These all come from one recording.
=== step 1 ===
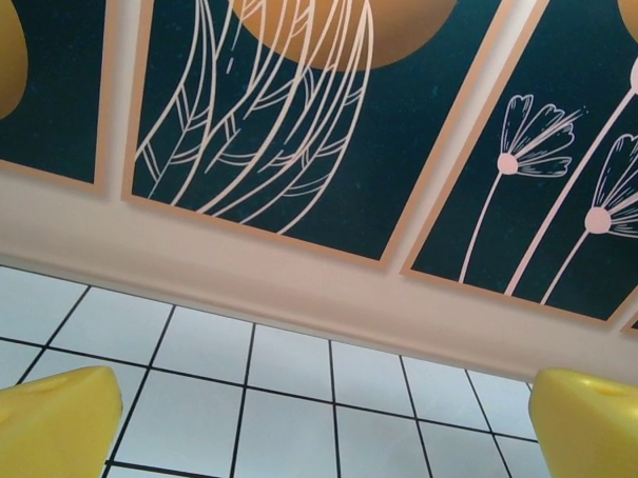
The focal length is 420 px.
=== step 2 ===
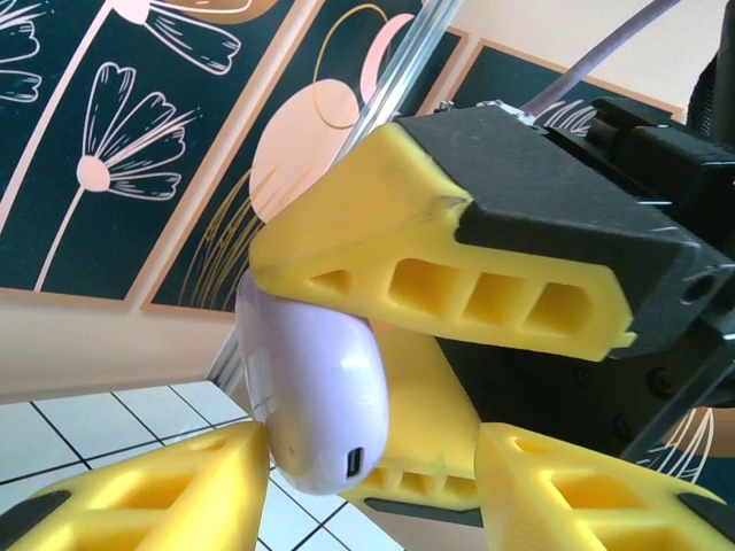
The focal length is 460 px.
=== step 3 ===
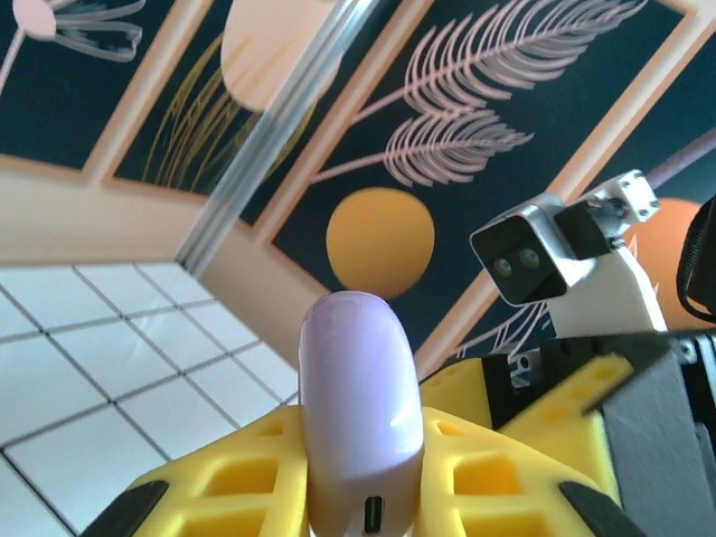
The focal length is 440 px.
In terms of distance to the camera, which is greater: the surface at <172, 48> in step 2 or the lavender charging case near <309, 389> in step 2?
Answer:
the surface at <172, 48> in step 2
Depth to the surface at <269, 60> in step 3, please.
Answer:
645 mm
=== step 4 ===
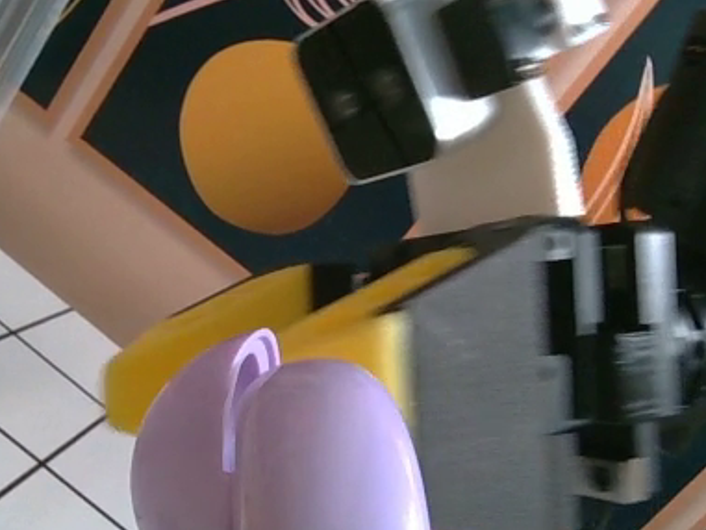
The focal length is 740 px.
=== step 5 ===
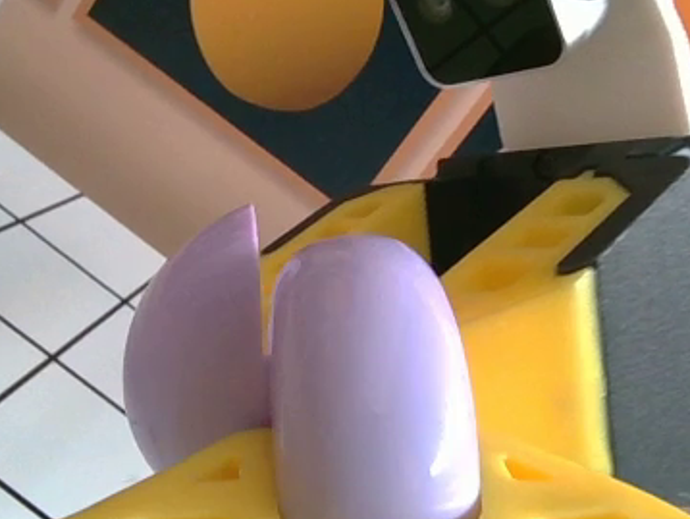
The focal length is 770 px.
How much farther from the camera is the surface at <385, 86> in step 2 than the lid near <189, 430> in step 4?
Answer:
682 mm
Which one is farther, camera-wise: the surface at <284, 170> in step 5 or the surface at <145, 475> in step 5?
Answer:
the surface at <284, 170> in step 5
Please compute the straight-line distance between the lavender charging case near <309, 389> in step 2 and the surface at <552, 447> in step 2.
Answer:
43 mm
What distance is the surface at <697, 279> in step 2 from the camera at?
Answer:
76 mm
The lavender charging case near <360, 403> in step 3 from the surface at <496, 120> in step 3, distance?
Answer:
669 mm
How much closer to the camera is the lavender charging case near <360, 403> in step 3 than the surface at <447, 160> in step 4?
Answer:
133 mm
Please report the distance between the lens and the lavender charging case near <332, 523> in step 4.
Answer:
68 mm
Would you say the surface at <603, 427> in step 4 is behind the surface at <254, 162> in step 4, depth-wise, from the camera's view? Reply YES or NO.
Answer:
NO
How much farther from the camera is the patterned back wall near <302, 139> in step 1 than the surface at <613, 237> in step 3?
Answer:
271 mm
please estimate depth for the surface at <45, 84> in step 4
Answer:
712 mm
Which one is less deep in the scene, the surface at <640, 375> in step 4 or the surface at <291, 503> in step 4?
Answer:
the surface at <291, 503> in step 4
